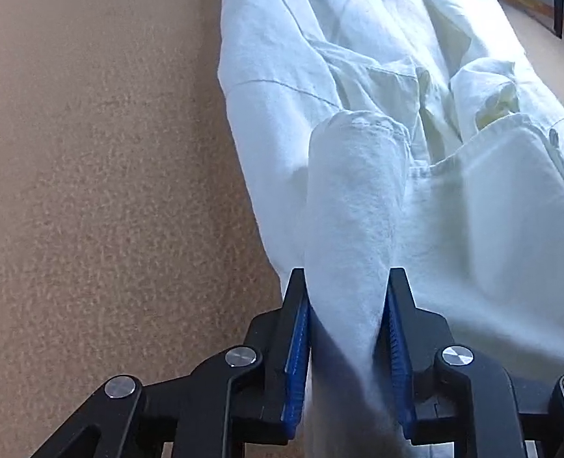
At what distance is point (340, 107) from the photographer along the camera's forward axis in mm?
166

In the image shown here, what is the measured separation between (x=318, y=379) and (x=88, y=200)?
0.108 m

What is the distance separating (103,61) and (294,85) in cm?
11.0

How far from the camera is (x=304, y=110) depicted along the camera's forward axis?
15.8 centimetres

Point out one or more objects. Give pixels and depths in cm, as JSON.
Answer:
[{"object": "tan tabletop", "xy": [30, 169], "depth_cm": 14.7}, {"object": "white shirt", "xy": [389, 84], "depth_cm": 17.6}]

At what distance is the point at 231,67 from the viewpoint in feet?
0.563

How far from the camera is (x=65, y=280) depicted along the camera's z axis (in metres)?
0.127

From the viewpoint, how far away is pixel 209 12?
228 millimetres

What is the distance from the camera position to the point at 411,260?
14.0 cm

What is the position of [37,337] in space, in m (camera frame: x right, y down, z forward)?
(-0.084, 0.039, 0.115)

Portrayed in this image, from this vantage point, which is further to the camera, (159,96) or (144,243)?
(159,96)

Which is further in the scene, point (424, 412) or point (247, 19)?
point (247, 19)

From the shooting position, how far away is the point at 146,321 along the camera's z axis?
0.126 metres

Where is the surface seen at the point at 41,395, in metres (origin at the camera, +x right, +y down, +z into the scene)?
(-0.080, 0.056, 0.105)

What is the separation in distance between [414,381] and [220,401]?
0.121 ft

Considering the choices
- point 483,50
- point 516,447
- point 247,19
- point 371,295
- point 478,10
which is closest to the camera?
point 516,447

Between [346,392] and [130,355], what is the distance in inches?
2.70

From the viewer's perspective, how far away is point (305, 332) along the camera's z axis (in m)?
0.097
